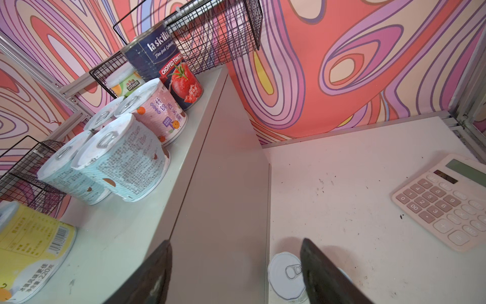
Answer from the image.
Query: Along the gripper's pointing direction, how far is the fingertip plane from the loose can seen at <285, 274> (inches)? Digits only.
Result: 5.2
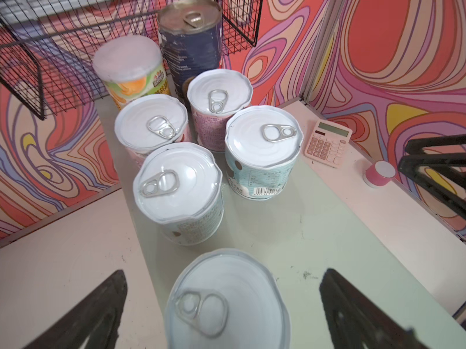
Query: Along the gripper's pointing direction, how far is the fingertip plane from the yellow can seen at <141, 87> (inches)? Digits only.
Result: 7.0
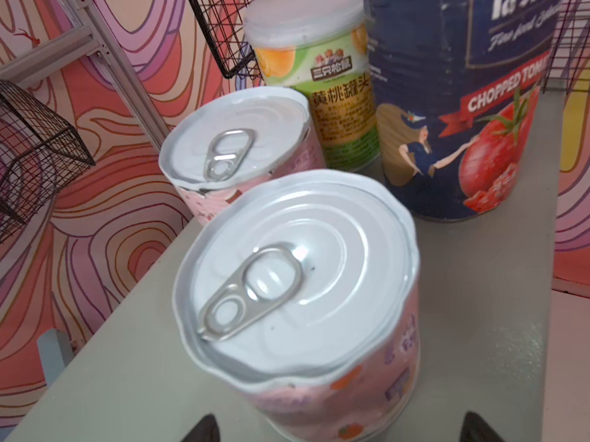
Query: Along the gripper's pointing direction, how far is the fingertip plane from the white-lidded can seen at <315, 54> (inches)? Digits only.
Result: 5.0
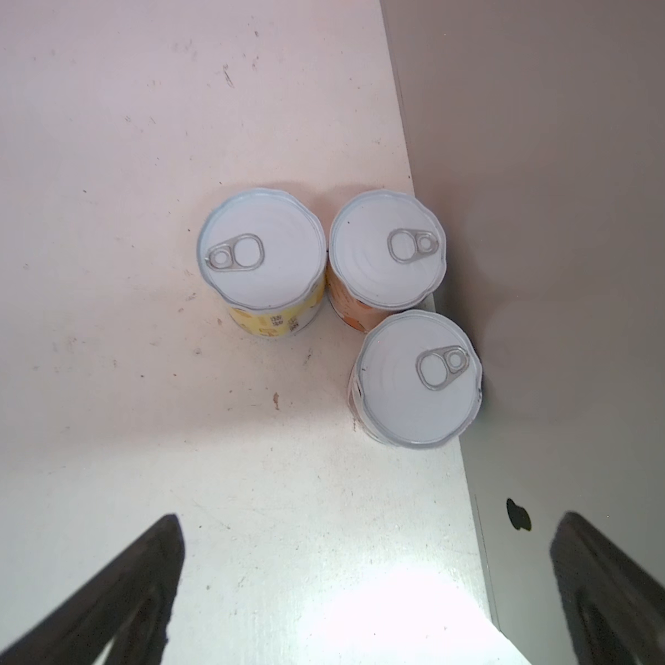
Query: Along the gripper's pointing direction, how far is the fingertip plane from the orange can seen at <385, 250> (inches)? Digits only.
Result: 6.4
